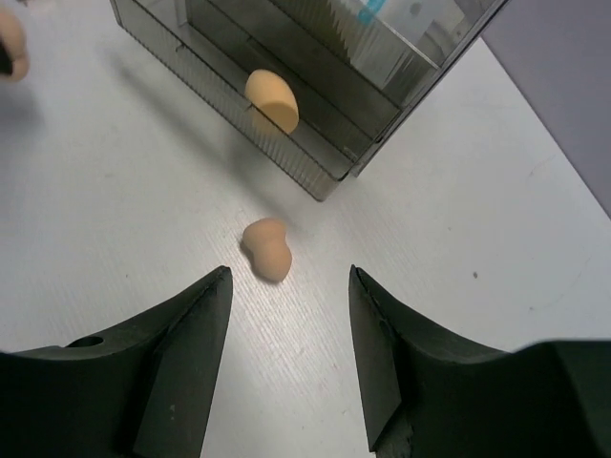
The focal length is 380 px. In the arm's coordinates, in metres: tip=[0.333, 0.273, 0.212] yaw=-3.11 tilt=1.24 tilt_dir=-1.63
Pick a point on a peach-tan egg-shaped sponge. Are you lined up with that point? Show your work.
Peach-tan egg-shaped sponge: pixel (263, 238)
Spot straight below the gripper: (244, 324)
Gap right in the picture ≈ 0.009 m
Gap up in the picture ≈ 0.070 m
Picture right, in the arm's axes = (cos(yaw), sin(yaw)) = (cos(-3.11), sin(-3.11)) = (-1.000, -0.032)
Picture up, in the arm's axes = (-sin(yaw), cos(yaw)) = (0.032, -1.000)
Move = gap right × picture right + gap up × picture up = 0.009 × (-1.000, -0.032) + 0.070 × (0.032, -1.000) = (-0.007, -0.070) m
Target = tip + move = (0.333, 0.273) + (-0.007, -0.070) = (0.326, 0.203) m
Length of the move = √((-0.007)² + (-0.070)²) = 0.070 m
Lined up (within 0.02 m)? 0.070 ≥ 0.02, so no
